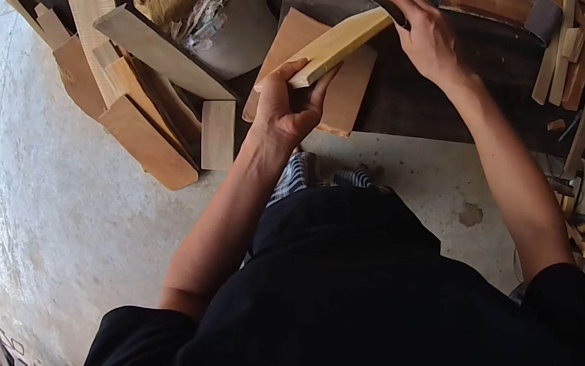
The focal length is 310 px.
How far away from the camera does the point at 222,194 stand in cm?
32.8

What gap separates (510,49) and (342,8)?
0.39 m

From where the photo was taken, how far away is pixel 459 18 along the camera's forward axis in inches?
19.49

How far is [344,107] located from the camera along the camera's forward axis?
20.88 inches

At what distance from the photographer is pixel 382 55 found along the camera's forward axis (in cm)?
52.3

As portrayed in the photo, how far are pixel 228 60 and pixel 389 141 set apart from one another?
2.458 feet

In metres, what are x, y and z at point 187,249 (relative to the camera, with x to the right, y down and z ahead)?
(-0.116, 0.074, 0.317)

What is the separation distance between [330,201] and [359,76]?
0.26m

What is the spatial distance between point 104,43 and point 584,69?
1.44 meters

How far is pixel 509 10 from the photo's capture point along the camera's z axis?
0.47 meters

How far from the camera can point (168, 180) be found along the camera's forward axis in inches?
49.40

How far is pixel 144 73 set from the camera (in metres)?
0.95

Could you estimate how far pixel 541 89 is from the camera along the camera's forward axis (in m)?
0.48

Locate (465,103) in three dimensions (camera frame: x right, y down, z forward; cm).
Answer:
(19.5, -8.8, 29.7)

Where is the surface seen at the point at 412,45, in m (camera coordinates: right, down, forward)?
(0.136, -0.160, 0.308)

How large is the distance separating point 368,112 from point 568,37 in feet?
1.74

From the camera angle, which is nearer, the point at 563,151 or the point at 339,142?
the point at 563,151

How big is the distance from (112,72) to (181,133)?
1.296 feet

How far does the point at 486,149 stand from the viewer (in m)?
0.29
